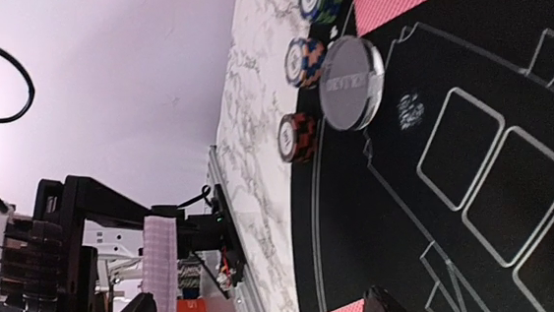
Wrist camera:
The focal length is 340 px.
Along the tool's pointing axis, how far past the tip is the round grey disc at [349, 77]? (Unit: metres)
0.134m
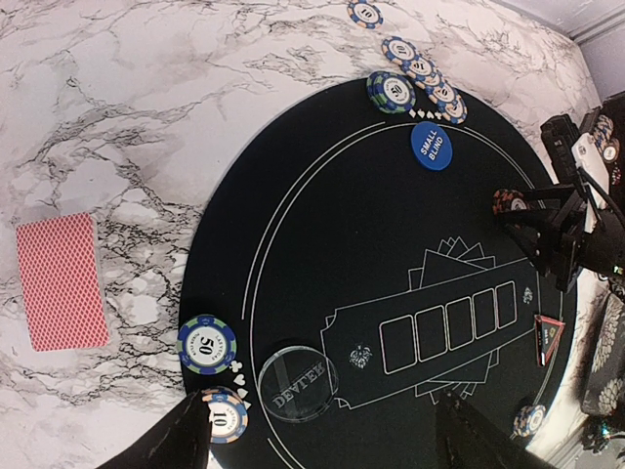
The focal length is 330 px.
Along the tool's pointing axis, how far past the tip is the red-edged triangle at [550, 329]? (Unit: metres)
0.192m
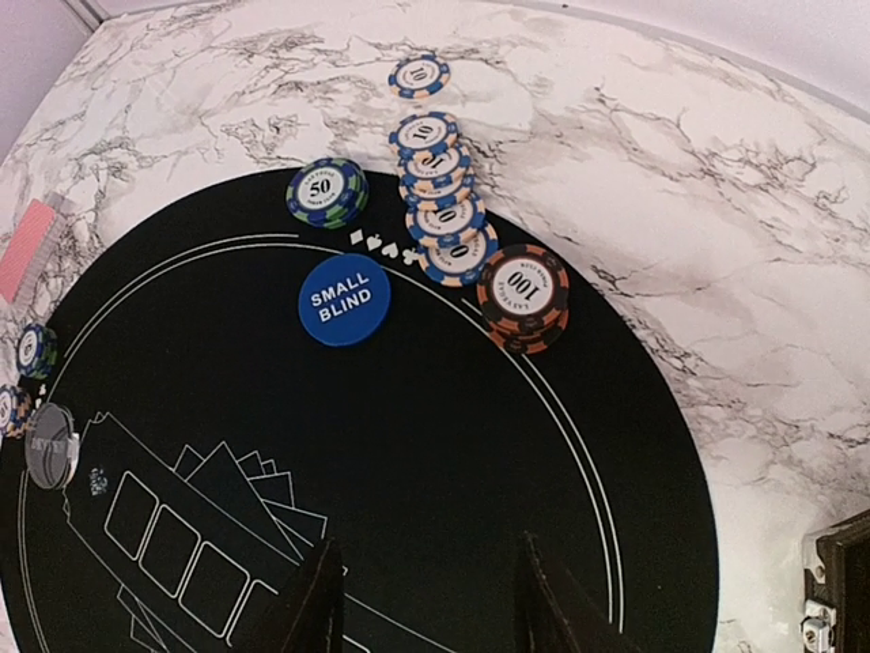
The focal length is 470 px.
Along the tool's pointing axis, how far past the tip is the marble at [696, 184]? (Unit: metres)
0.165m
